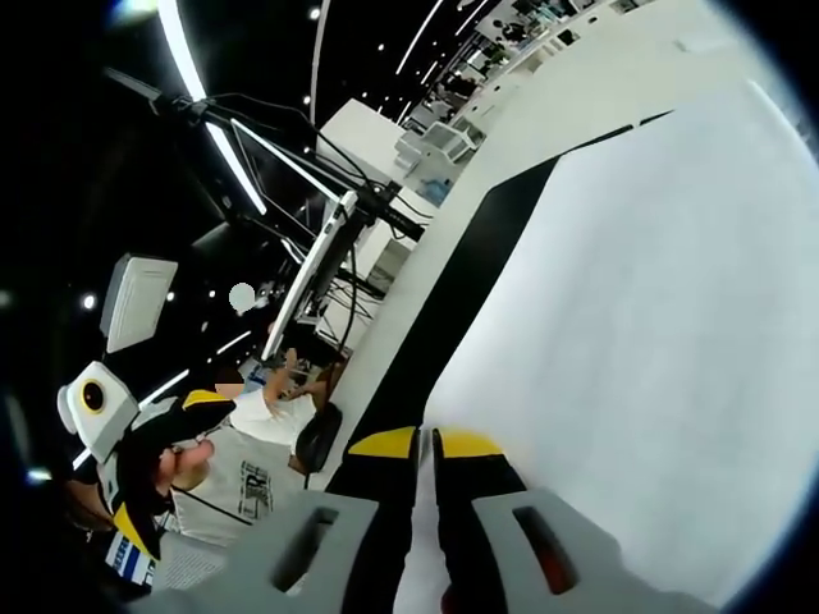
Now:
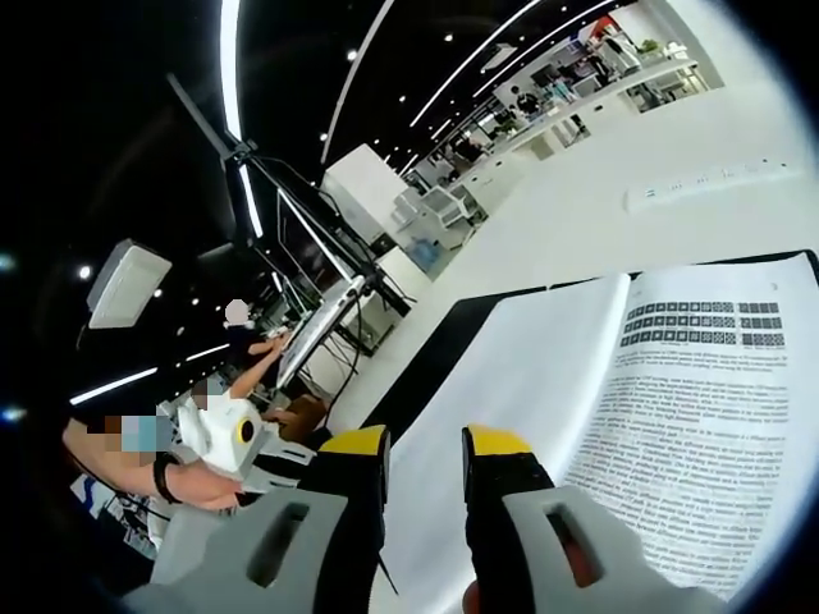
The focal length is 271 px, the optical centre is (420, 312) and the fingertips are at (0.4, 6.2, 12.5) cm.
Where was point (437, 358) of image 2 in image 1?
[473, 268]
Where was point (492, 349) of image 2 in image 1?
[562, 221]
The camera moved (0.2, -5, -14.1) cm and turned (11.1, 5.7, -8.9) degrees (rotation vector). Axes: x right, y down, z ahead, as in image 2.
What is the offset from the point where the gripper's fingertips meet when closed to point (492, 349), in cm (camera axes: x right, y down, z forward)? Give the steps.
In image 1: (562, 221)
Lens distortion: too large to triangulate
Estimated depth ~ 27.0 cm
Right of the camera ~ 7.3 cm
Down from the camera ~ 3.9 cm
From the fingertips = (right, down, depth) - fingertips = (7.3, 3.9, 27.0) - (0.4, 6.2, 12.5) = (6.9, -2.3, 14.5) cm
Between the fingers? no
